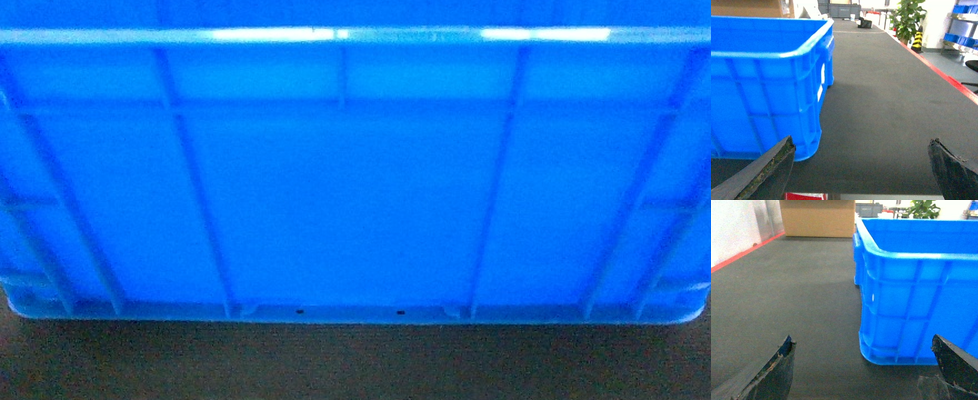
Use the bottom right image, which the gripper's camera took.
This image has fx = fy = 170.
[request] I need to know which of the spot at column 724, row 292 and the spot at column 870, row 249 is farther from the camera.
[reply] the spot at column 724, row 292
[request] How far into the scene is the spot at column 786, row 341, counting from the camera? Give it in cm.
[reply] 9.2 centimeters
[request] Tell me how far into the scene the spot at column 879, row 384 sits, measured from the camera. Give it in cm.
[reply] 23.2 centimeters
